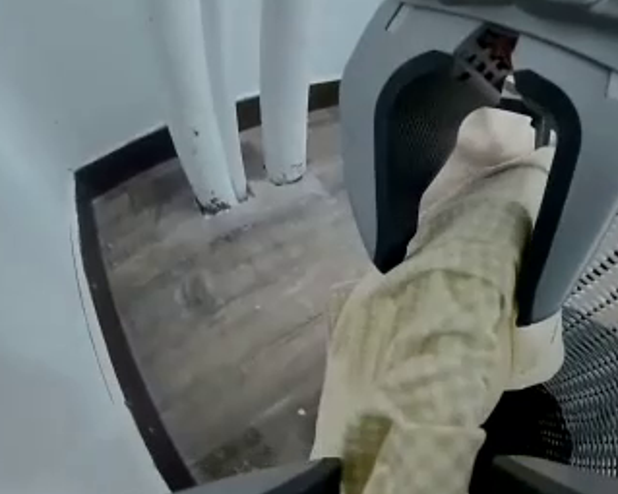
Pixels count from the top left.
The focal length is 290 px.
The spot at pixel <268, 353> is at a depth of 48.8 cm.
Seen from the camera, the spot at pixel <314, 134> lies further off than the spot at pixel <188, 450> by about 40.5 cm.
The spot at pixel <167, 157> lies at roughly 74.6 cm from the camera.
